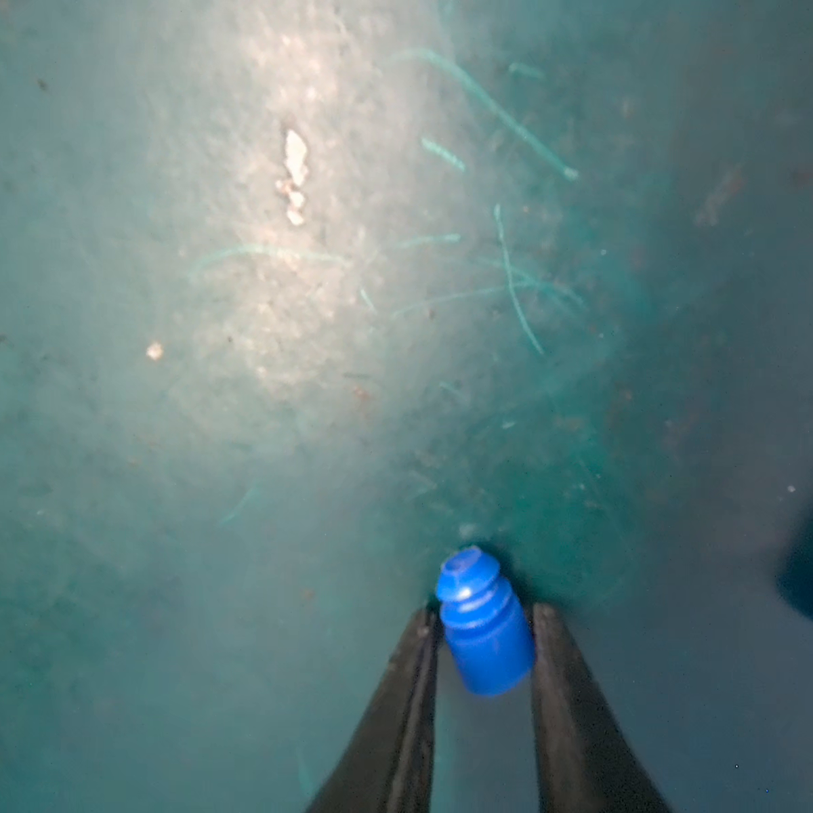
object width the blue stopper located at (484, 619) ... 1.6 centimeters
